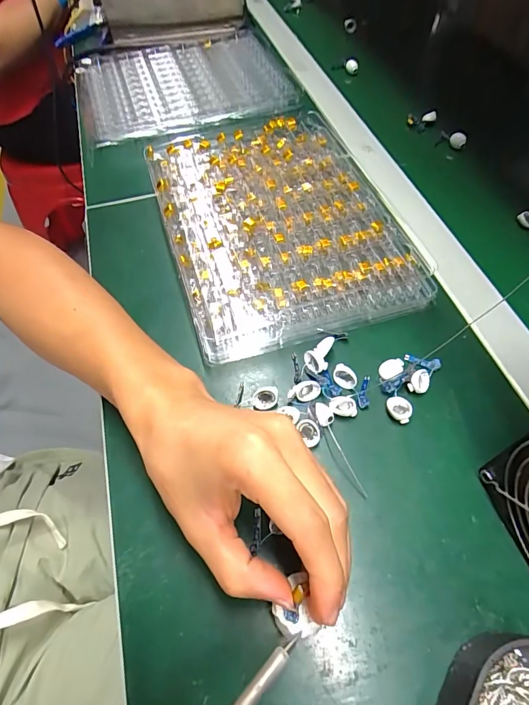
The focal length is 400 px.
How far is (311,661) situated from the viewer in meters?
0.21

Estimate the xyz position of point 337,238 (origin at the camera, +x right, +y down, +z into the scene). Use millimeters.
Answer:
(65, -101, 356)

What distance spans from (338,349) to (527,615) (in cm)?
19.5

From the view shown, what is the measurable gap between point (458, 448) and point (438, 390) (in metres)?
0.04

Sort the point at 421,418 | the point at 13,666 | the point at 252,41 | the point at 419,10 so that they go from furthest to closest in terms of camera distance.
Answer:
the point at 419,10, the point at 252,41, the point at 13,666, the point at 421,418

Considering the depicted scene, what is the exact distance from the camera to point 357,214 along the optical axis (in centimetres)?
36.7

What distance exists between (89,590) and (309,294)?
0.35 meters

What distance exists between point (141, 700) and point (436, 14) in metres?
1.04

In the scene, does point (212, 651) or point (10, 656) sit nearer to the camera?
point (212, 651)

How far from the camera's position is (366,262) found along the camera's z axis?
339mm

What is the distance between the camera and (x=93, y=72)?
0.53 m

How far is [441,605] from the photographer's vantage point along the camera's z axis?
0.23 meters

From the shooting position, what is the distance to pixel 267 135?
430 mm

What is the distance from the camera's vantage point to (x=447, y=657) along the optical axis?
215 millimetres

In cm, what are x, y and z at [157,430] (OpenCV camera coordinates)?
(-5.9, 4.4, 22.3)

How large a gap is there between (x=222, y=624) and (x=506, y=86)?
76.8 centimetres

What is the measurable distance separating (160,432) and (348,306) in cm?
18.4

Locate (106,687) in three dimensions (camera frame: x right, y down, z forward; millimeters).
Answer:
(-126, 267, 320)

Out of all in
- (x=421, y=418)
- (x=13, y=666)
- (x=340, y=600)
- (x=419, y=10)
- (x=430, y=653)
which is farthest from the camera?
(x=419, y=10)

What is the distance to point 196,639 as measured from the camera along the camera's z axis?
222mm

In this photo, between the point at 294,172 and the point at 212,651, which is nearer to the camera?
the point at 212,651

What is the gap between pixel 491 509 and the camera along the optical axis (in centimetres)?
25.7
